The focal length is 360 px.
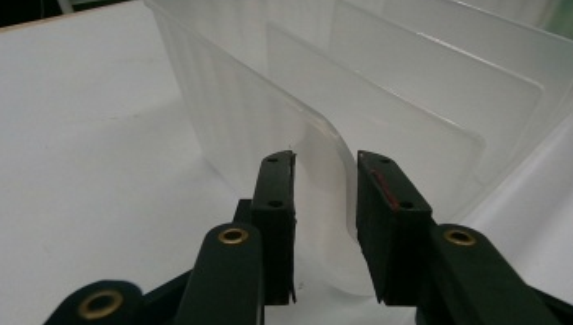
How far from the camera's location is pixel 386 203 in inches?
3.00

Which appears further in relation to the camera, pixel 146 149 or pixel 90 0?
pixel 90 0

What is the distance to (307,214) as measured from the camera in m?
0.128

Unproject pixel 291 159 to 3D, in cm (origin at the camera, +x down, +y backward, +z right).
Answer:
(-0.1, -9.9, 0.1)

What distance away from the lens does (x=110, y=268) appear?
6.20 inches

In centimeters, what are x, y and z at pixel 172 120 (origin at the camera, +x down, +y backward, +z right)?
(-2.8, -23.0, -7.4)

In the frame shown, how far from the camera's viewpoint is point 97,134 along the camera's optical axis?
0.219 m

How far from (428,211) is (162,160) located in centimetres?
16.7

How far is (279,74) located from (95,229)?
0.440 feet

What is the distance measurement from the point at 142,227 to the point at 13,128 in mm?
124

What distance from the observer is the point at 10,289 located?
0.492 feet

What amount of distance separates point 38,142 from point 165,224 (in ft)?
0.348

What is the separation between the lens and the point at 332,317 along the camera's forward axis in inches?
5.69

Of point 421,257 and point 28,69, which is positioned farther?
point 28,69

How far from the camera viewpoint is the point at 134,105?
24.1cm

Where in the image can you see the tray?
[369, 89]

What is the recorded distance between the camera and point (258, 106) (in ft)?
0.367

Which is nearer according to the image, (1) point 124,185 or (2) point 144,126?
(1) point 124,185
